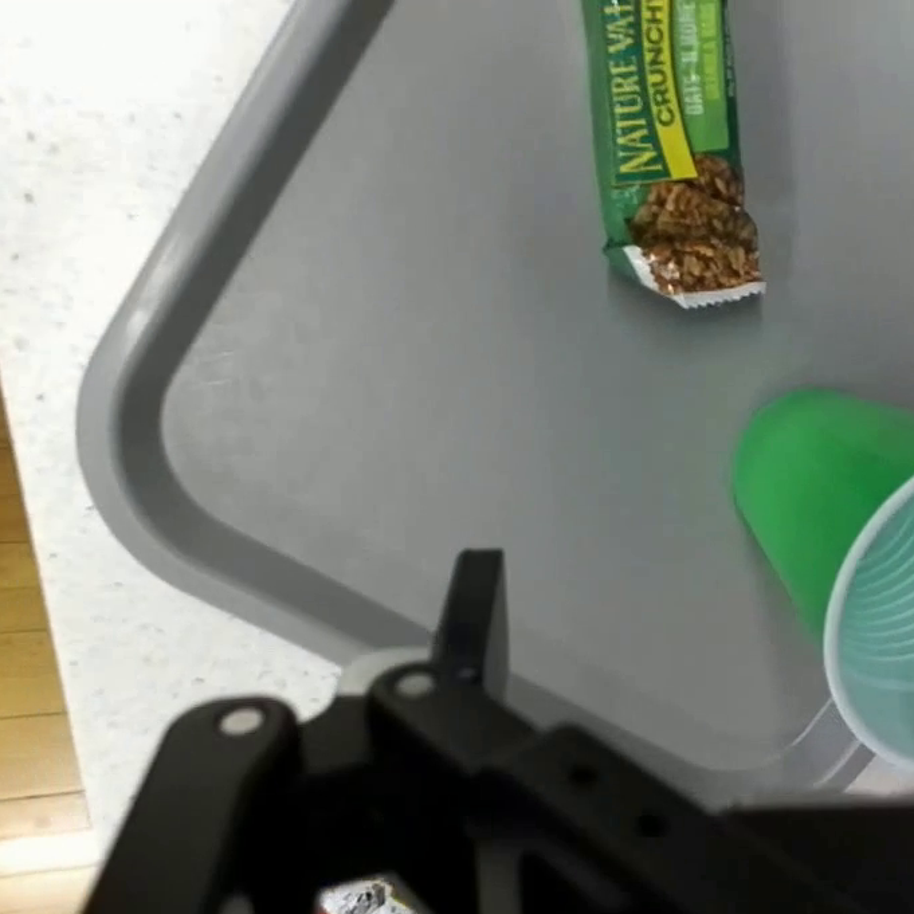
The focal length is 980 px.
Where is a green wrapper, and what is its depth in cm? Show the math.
Location: (663, 95)
Endpoints: (596, 159), (737, 141)
Size in the image = √((737 - 596)² + (159 - 141)²) = 142 px
Physical size ≈ 4.1 cm
Distance = focal length · physical size / size in the image = 980 · 4.1 / 142 = 28.3 cm
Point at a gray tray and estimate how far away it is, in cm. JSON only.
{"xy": [389, 391], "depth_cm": 31.3}
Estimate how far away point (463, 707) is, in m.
0.108
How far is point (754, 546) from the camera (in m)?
0.356
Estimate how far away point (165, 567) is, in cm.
30.1
